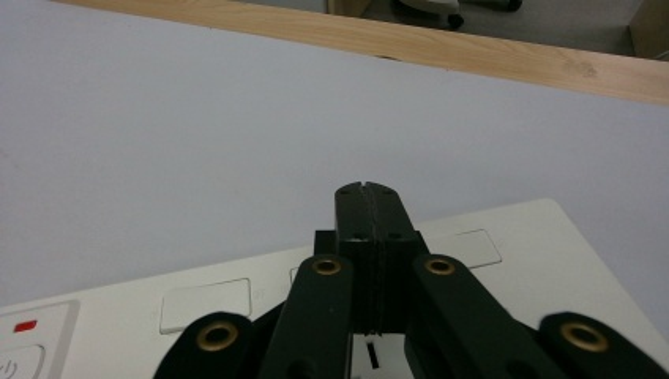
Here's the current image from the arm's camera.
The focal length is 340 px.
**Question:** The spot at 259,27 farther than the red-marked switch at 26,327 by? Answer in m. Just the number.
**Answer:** 0.225

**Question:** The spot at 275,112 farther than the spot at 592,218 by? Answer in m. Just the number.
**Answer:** 0.060

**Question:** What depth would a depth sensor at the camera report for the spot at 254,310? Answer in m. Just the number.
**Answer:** 0.110

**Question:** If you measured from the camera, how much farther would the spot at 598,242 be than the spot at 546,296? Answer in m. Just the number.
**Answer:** 0.038

